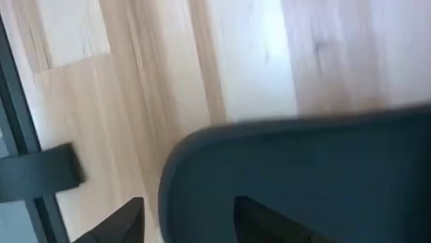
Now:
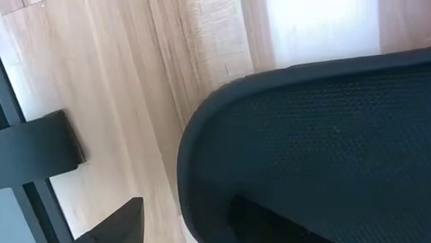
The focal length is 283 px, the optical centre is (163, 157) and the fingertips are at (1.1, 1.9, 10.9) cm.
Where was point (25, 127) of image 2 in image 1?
[42, 154]
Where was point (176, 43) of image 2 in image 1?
[156, 100]
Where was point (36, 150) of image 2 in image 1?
[49, 171]
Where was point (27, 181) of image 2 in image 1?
[38, 196]
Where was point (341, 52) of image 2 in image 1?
[271, 113]
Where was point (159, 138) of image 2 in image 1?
[142, 168]
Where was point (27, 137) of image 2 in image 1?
[42, 162]
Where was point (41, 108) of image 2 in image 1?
[54, 141]
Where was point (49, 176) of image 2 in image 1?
[55, 191]
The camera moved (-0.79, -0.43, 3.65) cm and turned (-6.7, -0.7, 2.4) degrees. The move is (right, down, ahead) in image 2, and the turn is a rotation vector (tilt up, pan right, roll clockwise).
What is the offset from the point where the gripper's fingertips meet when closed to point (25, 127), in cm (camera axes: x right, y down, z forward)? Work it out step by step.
Match in image 1: (42, 154)
Lens distortion: small
With the camera's turn undone = (42, 154) rotated by (6.7, 0.7, -2.4) degrees = (45, 126)
Shift in x = 45 − 25 = 20 px
Pixels from centre = 45 − 163 = -118 px
Depth = (focal length × move right − pixels from centre × move ahead) / shift = (283 × (-0.79) − (-118) × 3.65) / 20 = (-223.57 − (-430.7)) / 20 = 207.13 / 20 = 10.4 cm
Right of the camera = (x − centre x) × depth / focal length = (25 − 163) × 10.4 / 283 = -5.1 cm
Down from the camera = (y − centre y) × depth / focal length = (127 − 157) × 10.4 / 283 = -1.1 cm
From the fingertips = (right, down, depth) − fingertips = (-5.1, -1.1, 10.4) − (1.1, 1.9, 10.9) = (-6.2, -3.0, -0.5) cm
Would the fingertips close on that exact spot? no
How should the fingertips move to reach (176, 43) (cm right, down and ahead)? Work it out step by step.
Match in image 1: (156, 100)
Lens distortion: small
With the camera's turn undone = (156, 100) rotated by (6.7, 0.7, -2.4) degrees = (156, 65)
Shift in y = 65 − 43 = 22 px
Pixels from centre = 65 − 157 = -92 px
Depth = (focal length × move down − pixels from centre × move ahead) / shift = (283 × (-0.43) − (-92) × 3.65) / 22 = (-121.69 − (-335.8)) / 22 = 214.11 / 22 = 9.7 cm
Right of the camera = (x − centre x) × depth / focal length = (176 − 163) × 9.7 / 283 = 0.4 cm
Down from the camera = (y − centre y) × depth / focal length = (43 − 157) × 9.7 / 283 = -3.9 cm
From the fingertips = (right, down, depth) − fingertips = (0.4, -3.9, 9.7) − (1.1, 1.9, 10.9) = (-0.7, -5.8, -1.2) cm
Would the fingertips close on that exact spot? no
